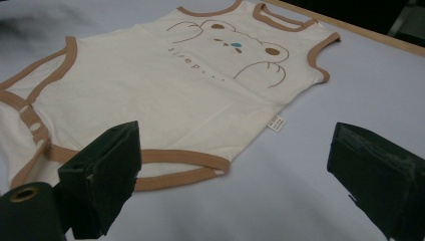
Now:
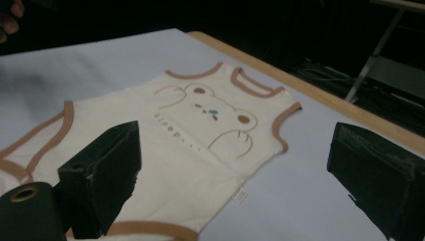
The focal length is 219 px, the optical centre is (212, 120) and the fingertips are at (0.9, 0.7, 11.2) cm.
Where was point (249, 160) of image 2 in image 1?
[284, 89]
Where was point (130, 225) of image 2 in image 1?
[148, 154]
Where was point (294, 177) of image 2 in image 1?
[340, 105]
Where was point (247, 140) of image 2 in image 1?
[278, 70]
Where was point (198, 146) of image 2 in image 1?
[222, 76]
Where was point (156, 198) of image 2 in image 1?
[177, 127]
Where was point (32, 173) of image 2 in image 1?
[33, 103]
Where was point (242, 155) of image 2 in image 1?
[274, 84]
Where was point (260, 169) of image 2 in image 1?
[298, 97]
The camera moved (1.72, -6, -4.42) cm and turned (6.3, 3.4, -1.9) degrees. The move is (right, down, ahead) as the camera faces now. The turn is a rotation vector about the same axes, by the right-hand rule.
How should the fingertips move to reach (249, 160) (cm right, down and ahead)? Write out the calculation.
In image 1: (284, 89)
Lens distortion: small
Without the rotation = (284, 89) rotated by (-6.3, -3.4, 1.9) degrees = (270, 116)
Shift in y = 116 − 160 = -44 px
Pixels from centre = 116 − 120 = -4 px
Depth = (focal length × move down − pixels from centre × move ahead) ÷ shift = (219 × (-6) − (-4) × (-4.42)) ÷ (-44) = (-1314 − 17.68) ÷ (-44) = -1331.68 ÷ (-44) = 30.3 cm
Right of the camera = (x − centre x) × depth ÷ focal length = (249 − 212) × 30.3 ÷ 219 = 5.1 cm
Down from the camera = (y − centre y) × depth ÷ focal length = (160 − 120) × 30.3 ÷ 219 = 5.5 cm
From the fingertips = (right, down, depth) − fingertips = (5.1, 5.5, 30.3) − (0.9, 0.7, 11.2) = (4.2, 4.8, 19.1) cm
Between the fingers? no
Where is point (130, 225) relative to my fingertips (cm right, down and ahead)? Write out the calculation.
In image 1: (148, 154)
Lens distortion: small
Without the rotation = (148, 154) rotated by (-6.3, -3.4, 1.9) degrees = (130, 178)
Shift in y = 178 − 225 = -47 px
Pixels from centre = 178 − 120 = 58 px
Depth = (focal length × move down − pixels from centre × move ahead) ÷ shift = (219 × (-6) − 58 × (-4.42)) ÷ (-47) = (-1314 − (-256.36)) ÷ (-47) = -1057.64 ÷ (-47) = 22.5 cm
Right of the camera = (x − centre x) × depth ÷ focal length = (130 − 212) × 22.5 ÷ 219 = -8.4 cm
Down from the camera = (y − centre y) × depth ÷ focal length = (225 − 120) × 22.5 ÷ 219 = 10.8 cm
From the fingertips = (right, down, depth) − fingertips = (-8.4, 10.8, 22.5) − (0.9, 0.7, 11.2) = (-9.3, 10.1, 11.3) cm
Between the fingers? no
